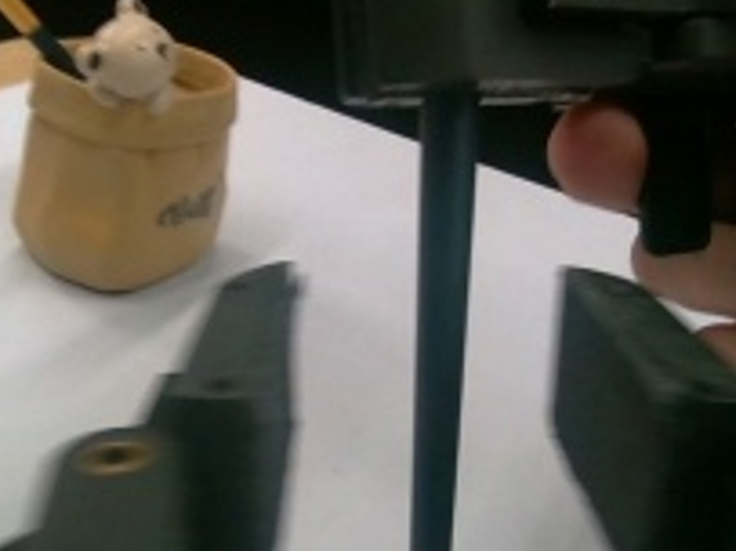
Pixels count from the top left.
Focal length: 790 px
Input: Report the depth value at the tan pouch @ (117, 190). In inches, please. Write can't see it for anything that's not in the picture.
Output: approximately 10.9 in
